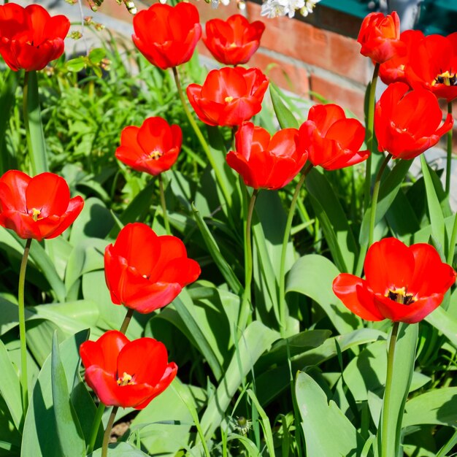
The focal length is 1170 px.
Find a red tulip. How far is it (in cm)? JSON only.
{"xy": [126, 369], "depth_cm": 100.0}
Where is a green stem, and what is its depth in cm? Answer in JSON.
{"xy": [23, 328], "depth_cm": 111.7}
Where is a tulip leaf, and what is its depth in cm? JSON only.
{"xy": [44, 404], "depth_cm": 110.2}
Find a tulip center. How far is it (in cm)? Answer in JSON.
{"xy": [400, 296], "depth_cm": 103.1}
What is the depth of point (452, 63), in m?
1.252
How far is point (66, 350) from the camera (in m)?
1.122
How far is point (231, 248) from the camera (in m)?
1.525
